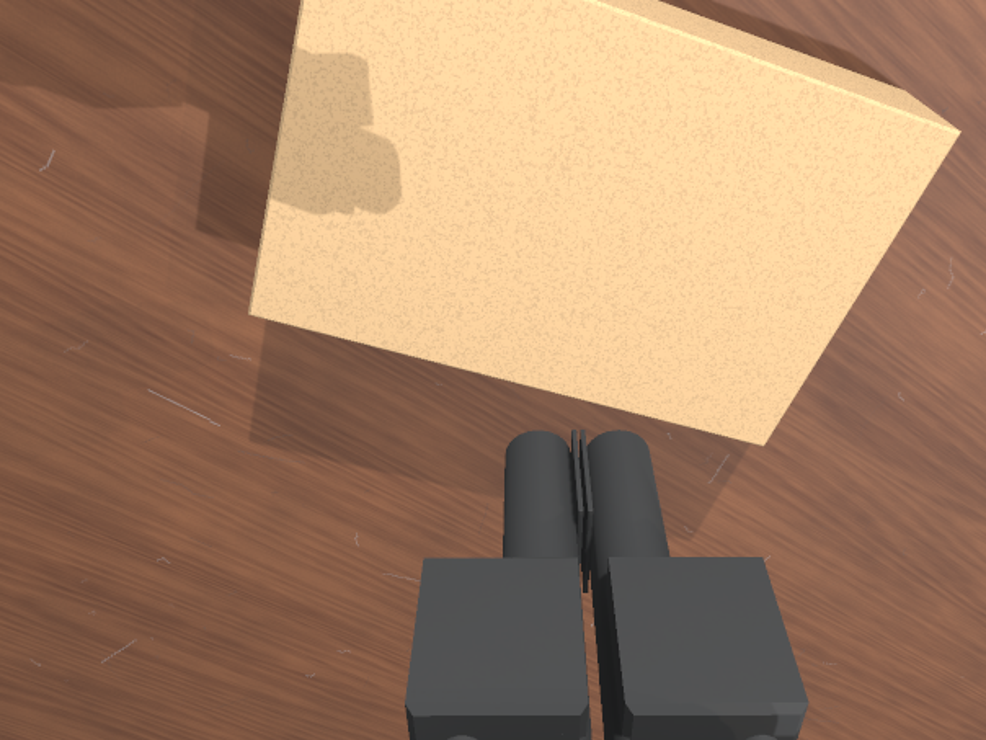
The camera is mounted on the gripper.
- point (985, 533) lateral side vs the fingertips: Right.
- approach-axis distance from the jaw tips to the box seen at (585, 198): 8.6cm.
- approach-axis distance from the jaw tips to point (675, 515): 12.5cm.
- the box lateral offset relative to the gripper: 0.6cm right.
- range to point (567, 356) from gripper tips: 9.2cm.
